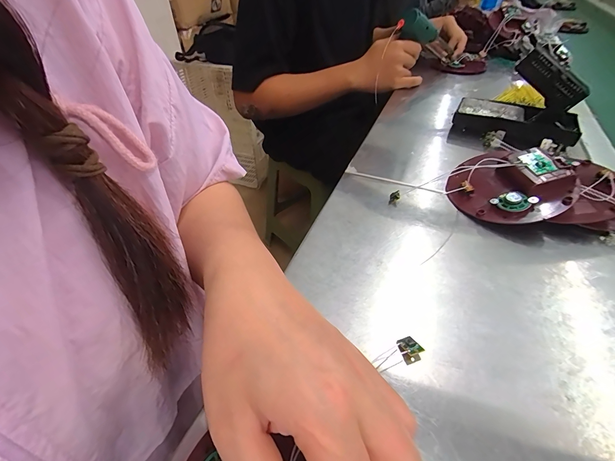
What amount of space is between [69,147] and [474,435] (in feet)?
5.252

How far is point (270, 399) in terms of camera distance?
12.4cm

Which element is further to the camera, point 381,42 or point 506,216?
point 381,42

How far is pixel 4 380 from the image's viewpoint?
0.425ft

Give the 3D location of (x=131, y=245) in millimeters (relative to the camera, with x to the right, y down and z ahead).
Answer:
(-94, 8, 166)

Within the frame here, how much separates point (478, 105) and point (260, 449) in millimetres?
577

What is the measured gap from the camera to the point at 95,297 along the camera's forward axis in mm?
162

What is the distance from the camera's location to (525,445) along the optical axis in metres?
1.147

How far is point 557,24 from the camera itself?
33.47 inches

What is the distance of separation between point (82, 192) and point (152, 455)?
181 mm

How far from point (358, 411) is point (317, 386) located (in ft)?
0.071

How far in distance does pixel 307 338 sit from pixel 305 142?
0.828 m

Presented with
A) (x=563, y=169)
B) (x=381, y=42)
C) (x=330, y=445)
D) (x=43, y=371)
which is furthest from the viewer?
(x=381, y=42)

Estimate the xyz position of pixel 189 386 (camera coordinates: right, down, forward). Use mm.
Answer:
(-97, 128, 255)

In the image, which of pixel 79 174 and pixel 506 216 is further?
pixel 506 216

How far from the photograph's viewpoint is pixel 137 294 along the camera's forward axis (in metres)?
0.172

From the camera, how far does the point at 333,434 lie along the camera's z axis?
0.118 m

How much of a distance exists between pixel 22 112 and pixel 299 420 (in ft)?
0.548

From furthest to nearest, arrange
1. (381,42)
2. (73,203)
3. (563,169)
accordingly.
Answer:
(381,42) > (563,169) > (73,203)

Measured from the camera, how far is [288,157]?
94.7 cm

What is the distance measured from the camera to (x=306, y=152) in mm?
915

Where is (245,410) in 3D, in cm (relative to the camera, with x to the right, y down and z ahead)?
(-2.6, 7.5, 12.9)

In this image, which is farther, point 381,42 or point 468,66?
point 468,66
